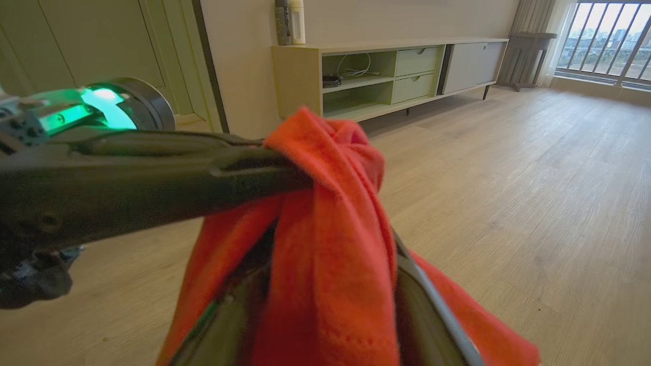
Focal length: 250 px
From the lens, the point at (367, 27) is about 65 inches away.
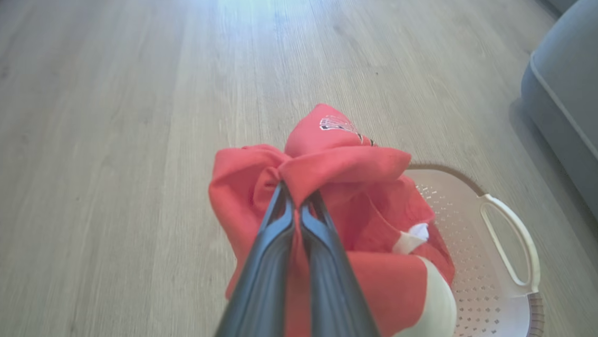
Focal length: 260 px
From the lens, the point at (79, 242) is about 17 inches away.
